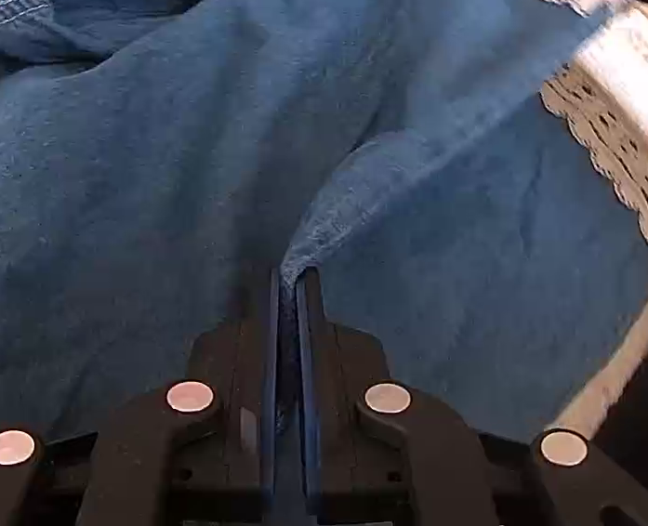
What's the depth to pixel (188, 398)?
Approximately 3.1 inches.
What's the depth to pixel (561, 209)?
Approximately 8.9 inches.
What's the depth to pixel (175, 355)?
Approximately 5.2 inches.
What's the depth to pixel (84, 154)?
Approximately 5.5 inches.
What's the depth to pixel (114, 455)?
Approximately 2.6 inches.
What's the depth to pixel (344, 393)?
Approximately 3.4 inches.
